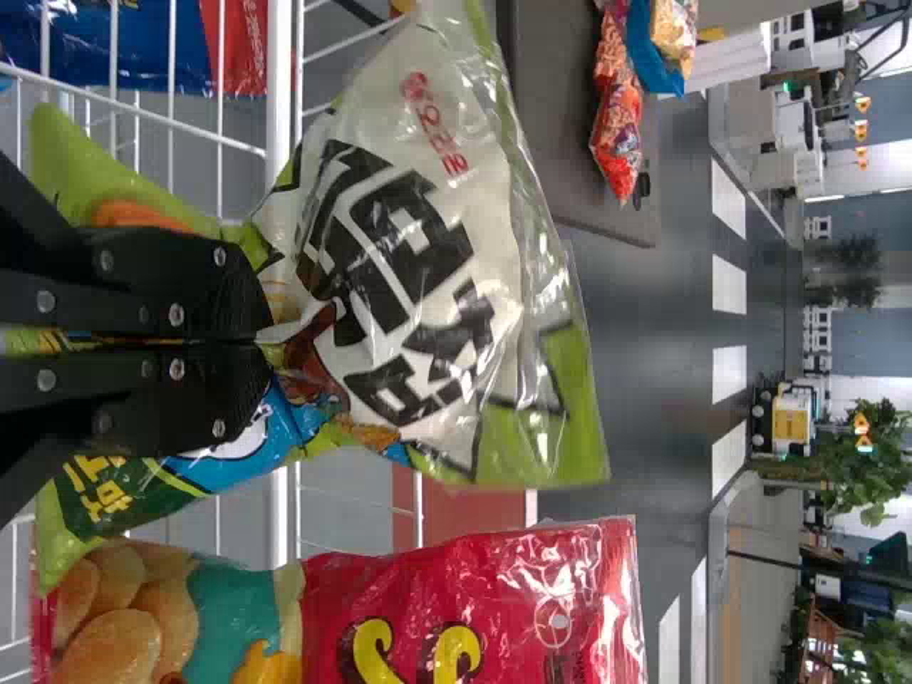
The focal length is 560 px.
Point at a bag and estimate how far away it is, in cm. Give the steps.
Location: (539, 609)
Edges: (33, 601), (639, 601)
Size in pixels = 639 − 33 = 606 px
Actual size ≈ 22.2 cm
Depth = focal length × actual size / size in pixels = 560 × 22.2 / 606 = 20.5 cm
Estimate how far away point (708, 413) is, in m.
5.14
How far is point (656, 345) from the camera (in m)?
3.98
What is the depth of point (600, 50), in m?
1.06
